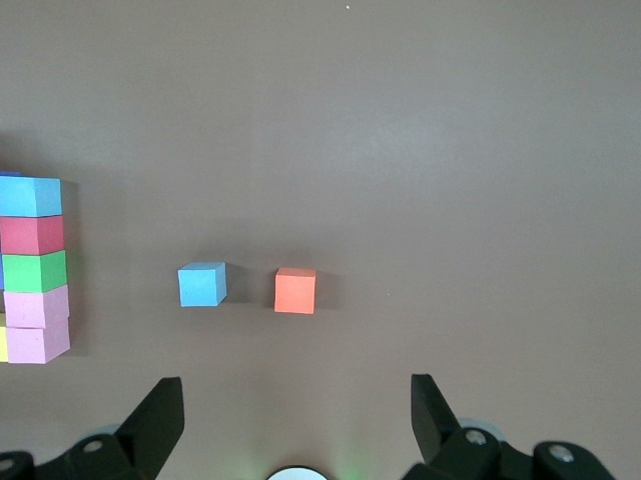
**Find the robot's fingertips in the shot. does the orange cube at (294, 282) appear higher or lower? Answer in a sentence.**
In the shot, the orange cube at (294, 282) appears higher than the robot's fingertips.

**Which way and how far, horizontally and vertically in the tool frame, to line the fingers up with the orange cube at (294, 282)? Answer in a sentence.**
To center the orange cube at (294, 282) on the tool axis, the gripper moves 0.029 m left and 0.055 m down.

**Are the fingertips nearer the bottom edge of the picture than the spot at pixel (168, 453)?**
No.

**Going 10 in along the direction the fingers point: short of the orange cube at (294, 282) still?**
yes

